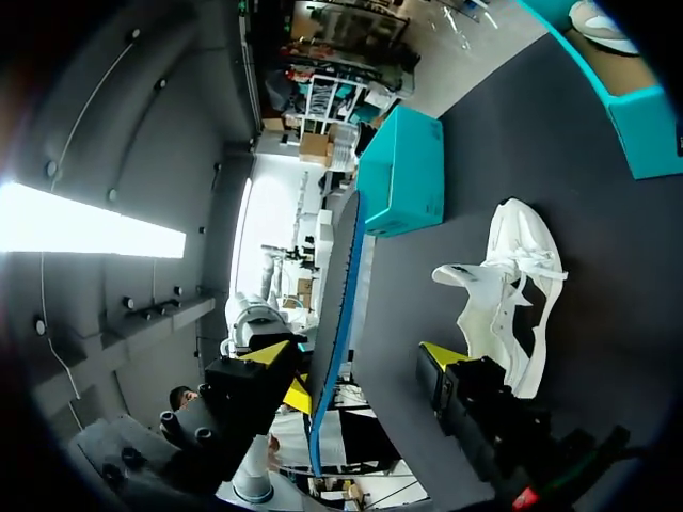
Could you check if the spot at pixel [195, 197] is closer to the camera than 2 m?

No

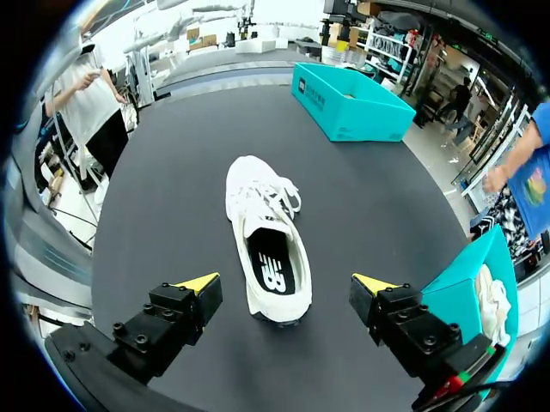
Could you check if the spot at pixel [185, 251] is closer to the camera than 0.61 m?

Yes

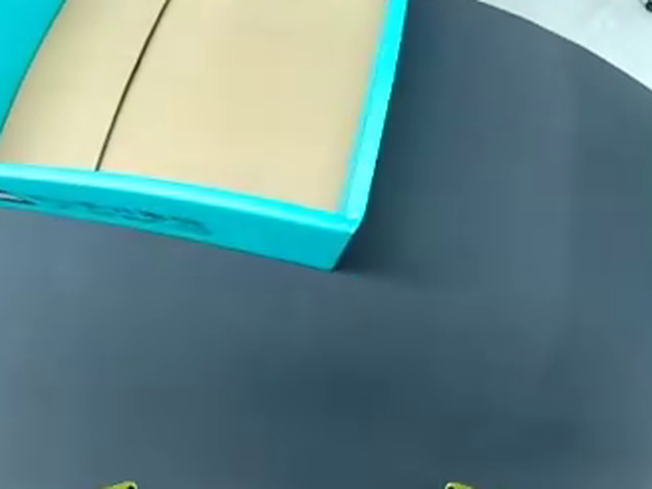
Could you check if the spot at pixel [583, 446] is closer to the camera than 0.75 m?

Yes

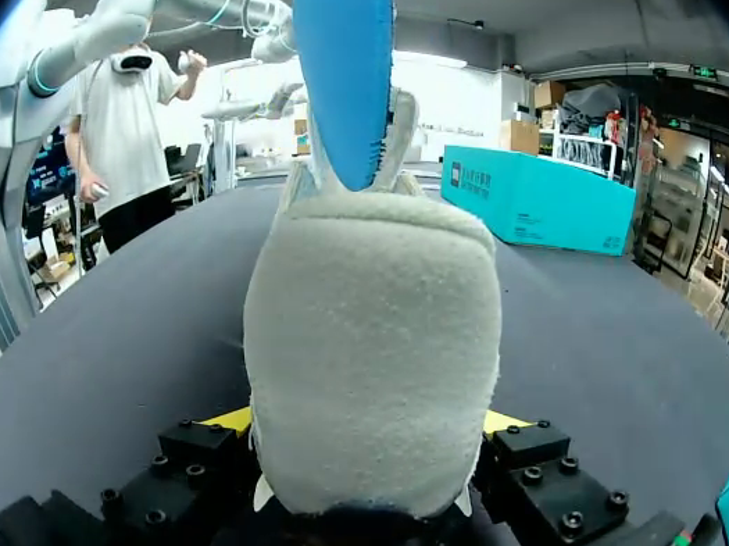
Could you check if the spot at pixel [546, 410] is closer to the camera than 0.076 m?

No

